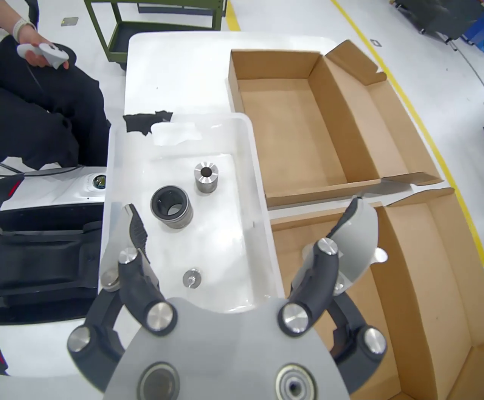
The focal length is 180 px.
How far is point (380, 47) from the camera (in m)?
1.538
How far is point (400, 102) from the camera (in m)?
0.433
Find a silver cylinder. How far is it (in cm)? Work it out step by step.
Pixel: (205, 172)
Edges: (194, 177), (217, 177)
Apparent size = 217 - 194 = 23 px
Actual size ≈ 3.6 cm
Depth = focal length · actual size / apparent size = 180 · 3.6 / 23 = 28.2 cm
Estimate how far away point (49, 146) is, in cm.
45.1
